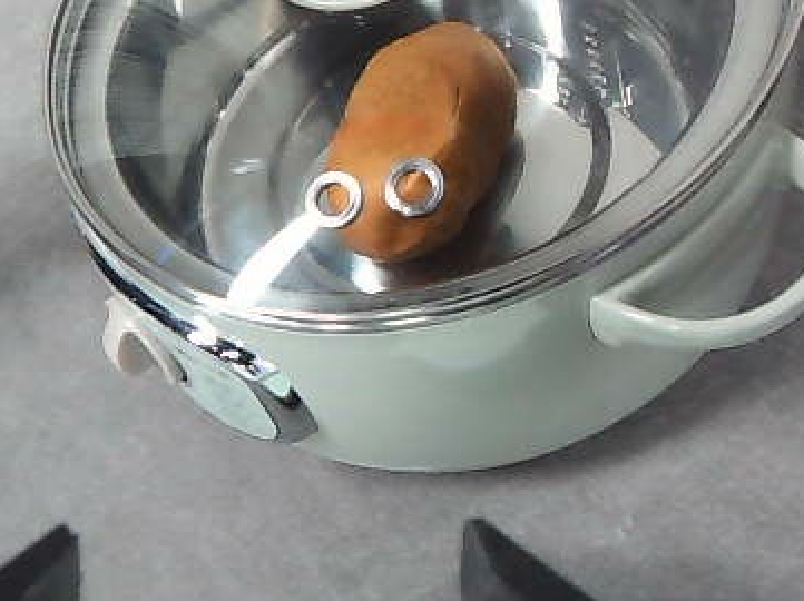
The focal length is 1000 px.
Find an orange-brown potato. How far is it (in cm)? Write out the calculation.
Pixel: (433, 96)
Opposite edges: (374, 256), (468, 25)
Apparent span = √((468 − 374)² + (256 − 25)²) = 249 px
Real span ≈ 8.9 cm
Depth = focal length × real span ÷ apparent span = 1000 × 8.9 ÷ 249 = 35.7 cm
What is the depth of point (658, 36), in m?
0.369
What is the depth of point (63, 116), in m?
0.349
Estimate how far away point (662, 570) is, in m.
0.347
